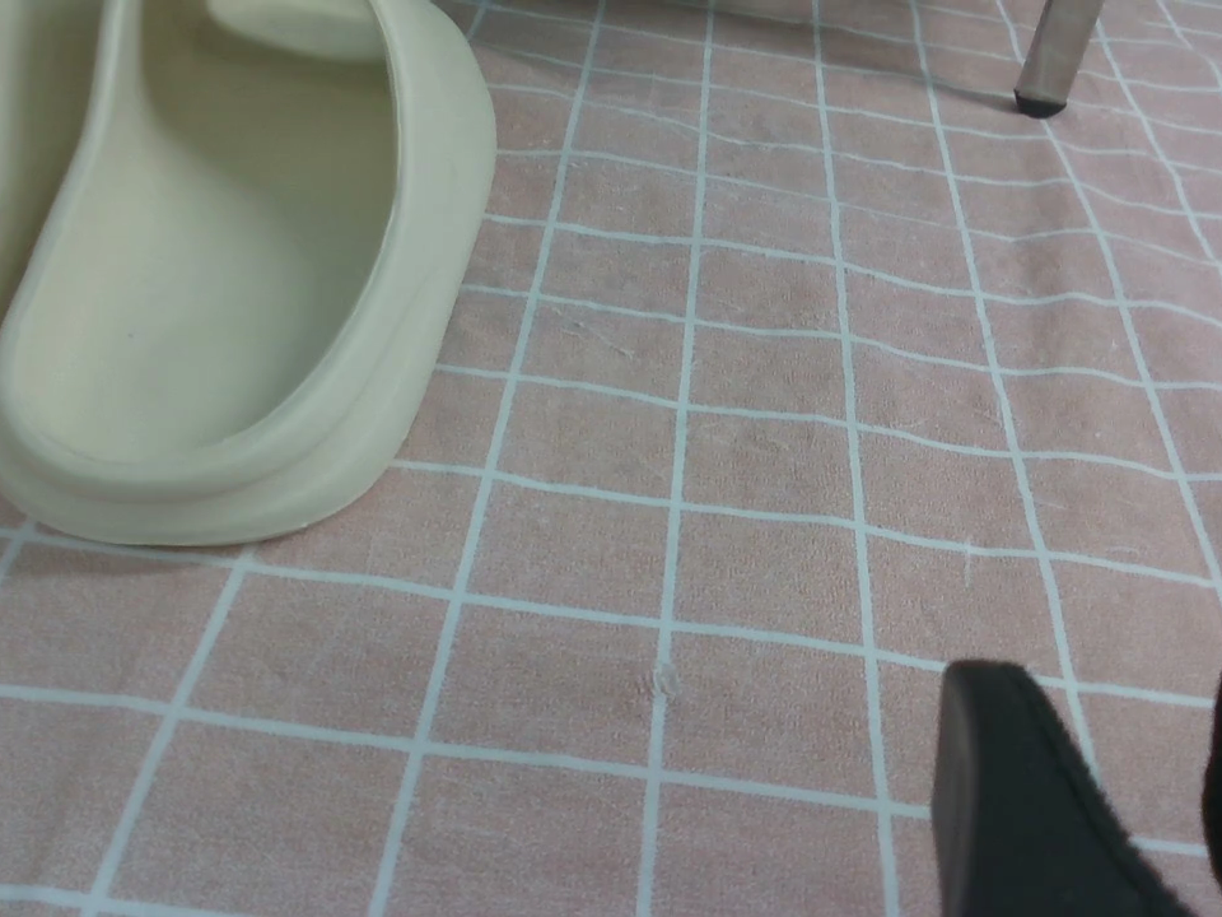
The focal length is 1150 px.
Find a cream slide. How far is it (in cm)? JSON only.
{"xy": [228, 282], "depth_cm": 32.3}
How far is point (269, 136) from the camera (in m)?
0.353
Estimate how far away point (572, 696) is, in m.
0.252
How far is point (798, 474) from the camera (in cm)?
30.4
